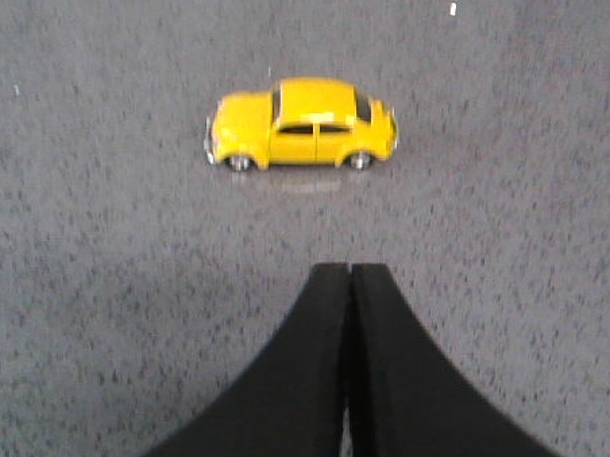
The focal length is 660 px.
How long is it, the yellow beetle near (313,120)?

10.9 centimeters.

